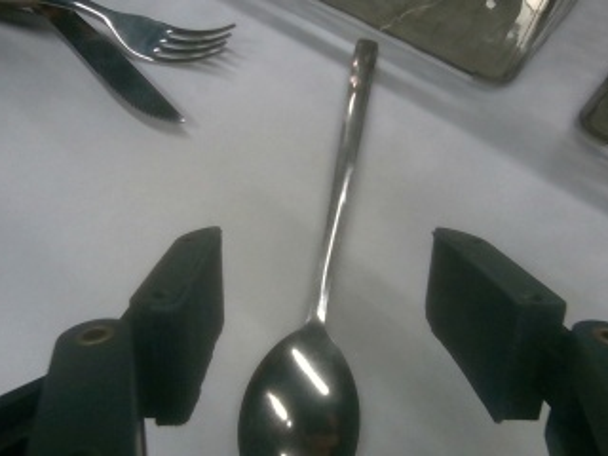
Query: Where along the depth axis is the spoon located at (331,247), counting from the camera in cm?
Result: 15.3 centimetres.
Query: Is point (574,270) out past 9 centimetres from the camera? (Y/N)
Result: Y.
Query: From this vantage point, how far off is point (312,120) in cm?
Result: 17.6 centimetres.
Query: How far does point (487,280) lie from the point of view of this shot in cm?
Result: 7.6 centimetres.
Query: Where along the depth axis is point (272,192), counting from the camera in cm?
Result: 16.4 centimetres.
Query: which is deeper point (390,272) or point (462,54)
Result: Point (462,54).
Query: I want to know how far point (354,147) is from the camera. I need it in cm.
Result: 16.9 centimetres.
